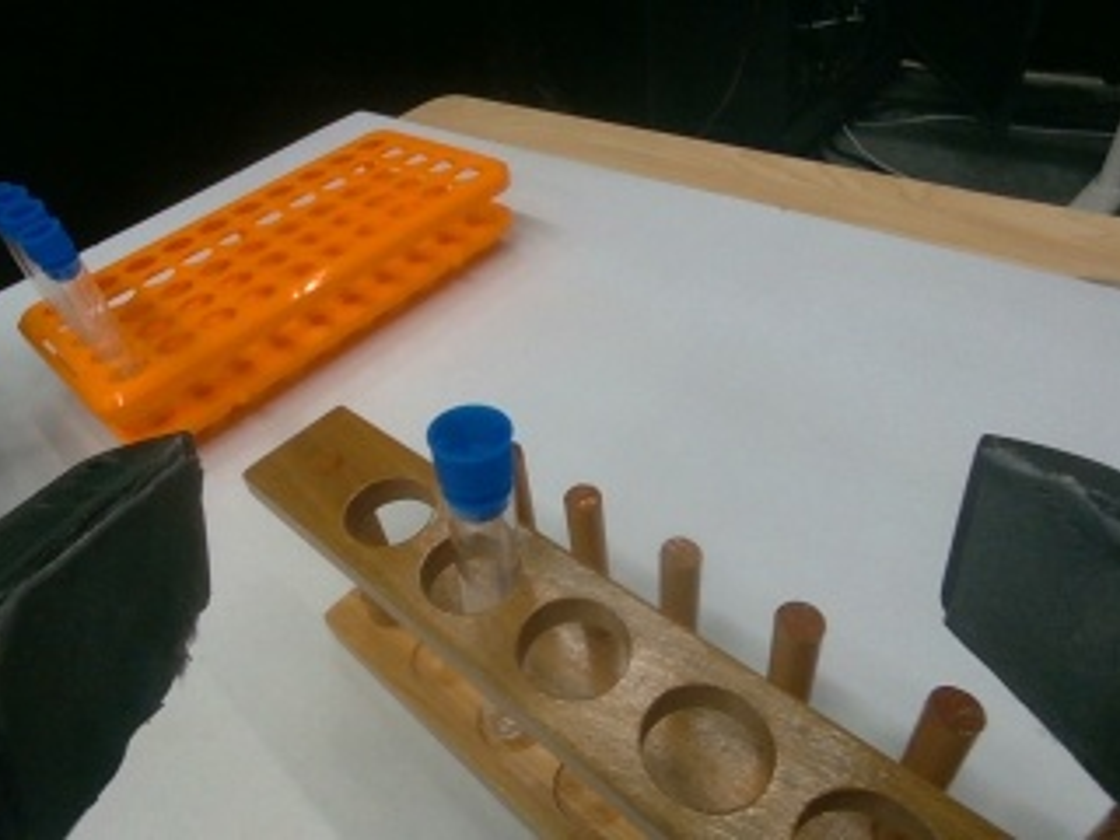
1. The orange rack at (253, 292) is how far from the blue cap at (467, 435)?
roughly 25.4 centimeters
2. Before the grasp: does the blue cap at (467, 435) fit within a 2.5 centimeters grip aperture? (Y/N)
Y
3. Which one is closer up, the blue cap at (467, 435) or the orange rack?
The blue cap, by the look of it.
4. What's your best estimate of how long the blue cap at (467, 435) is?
About 2.1 centimeters.
